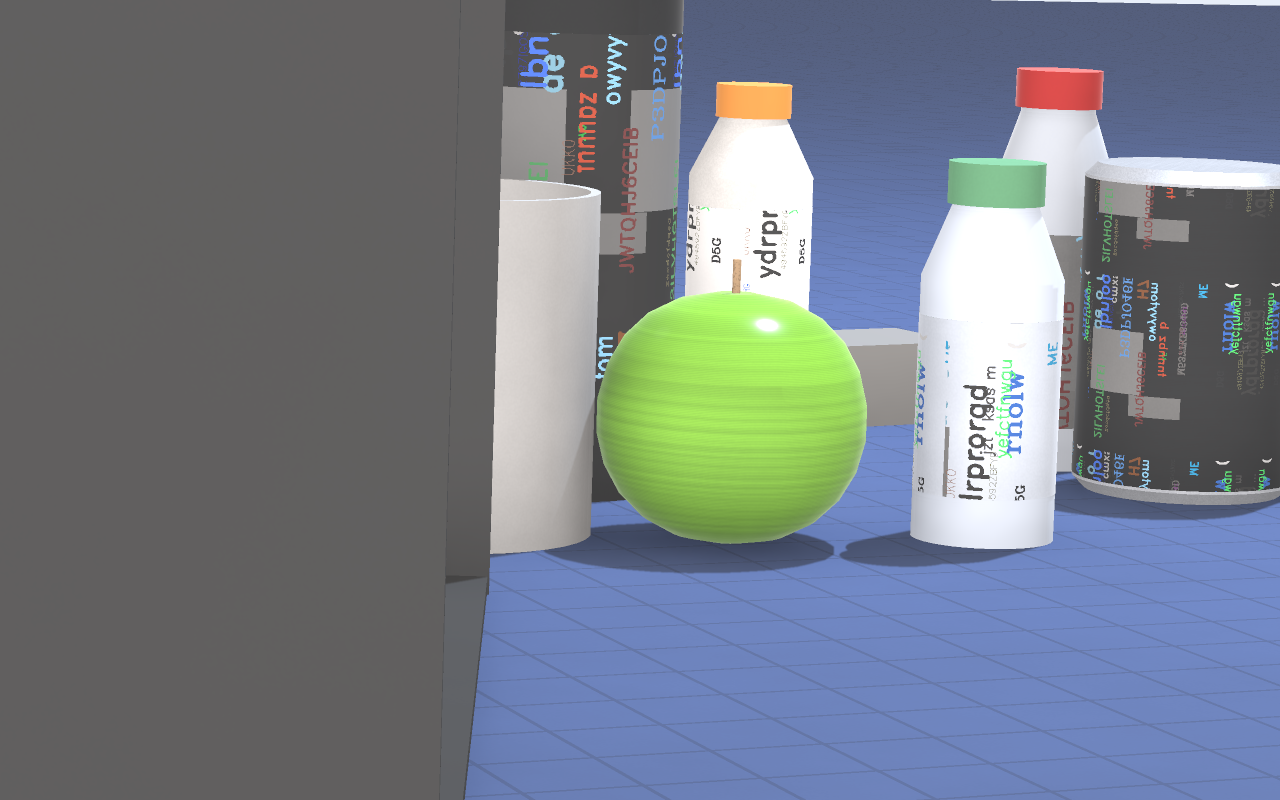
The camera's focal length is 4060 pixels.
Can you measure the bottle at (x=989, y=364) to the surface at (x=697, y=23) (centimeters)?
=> 400 centimeters.
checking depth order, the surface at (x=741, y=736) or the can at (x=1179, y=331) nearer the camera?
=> The surface at (x=741, y=736).
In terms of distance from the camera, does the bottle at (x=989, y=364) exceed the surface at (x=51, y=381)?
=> Yes.
